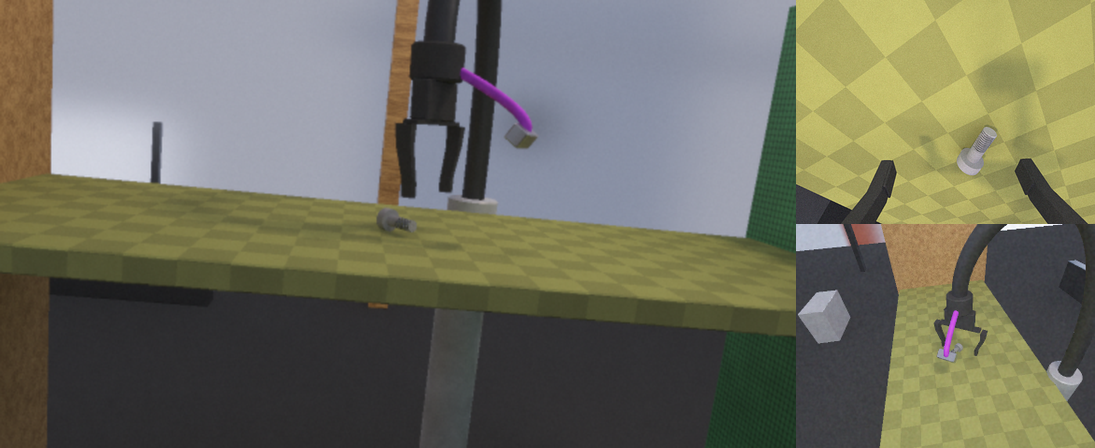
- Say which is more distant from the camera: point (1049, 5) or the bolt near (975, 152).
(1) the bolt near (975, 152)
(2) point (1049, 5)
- 1
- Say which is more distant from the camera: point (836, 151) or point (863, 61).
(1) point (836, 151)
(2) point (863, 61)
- 1
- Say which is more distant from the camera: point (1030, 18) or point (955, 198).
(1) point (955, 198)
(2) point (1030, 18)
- 1
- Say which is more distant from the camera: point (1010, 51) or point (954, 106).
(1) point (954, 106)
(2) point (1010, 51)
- 1
